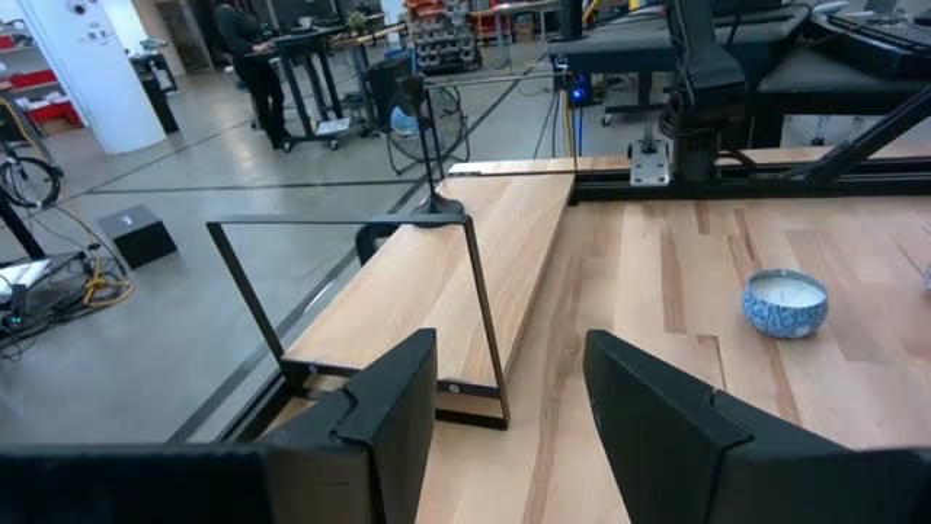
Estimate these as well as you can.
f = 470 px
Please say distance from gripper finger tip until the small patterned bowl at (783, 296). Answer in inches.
roughly 15.1in
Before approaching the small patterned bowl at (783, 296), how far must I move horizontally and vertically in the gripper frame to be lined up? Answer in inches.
right by 10.0in; down by 4.1in
